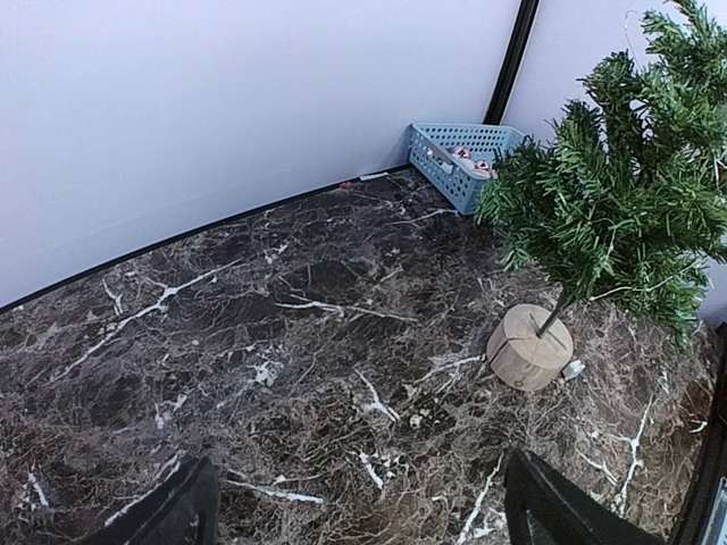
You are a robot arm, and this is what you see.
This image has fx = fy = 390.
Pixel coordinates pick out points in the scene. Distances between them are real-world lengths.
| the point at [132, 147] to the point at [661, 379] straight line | 79.4 centimetres |
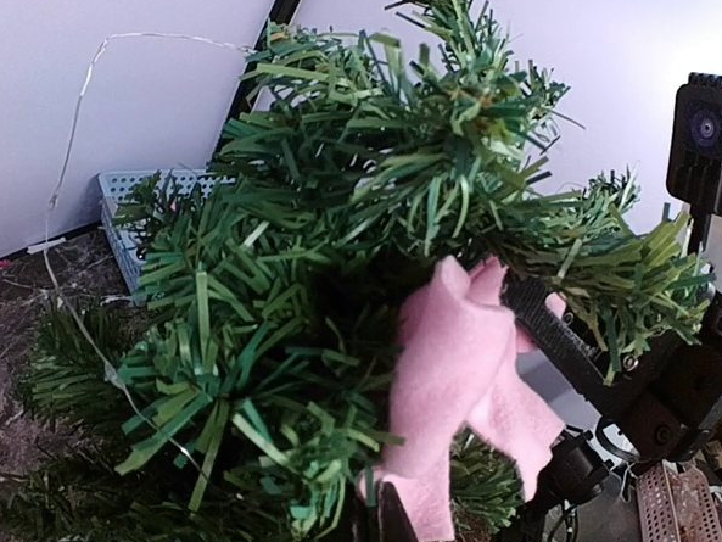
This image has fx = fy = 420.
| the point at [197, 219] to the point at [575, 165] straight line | 58.4 centimetres |
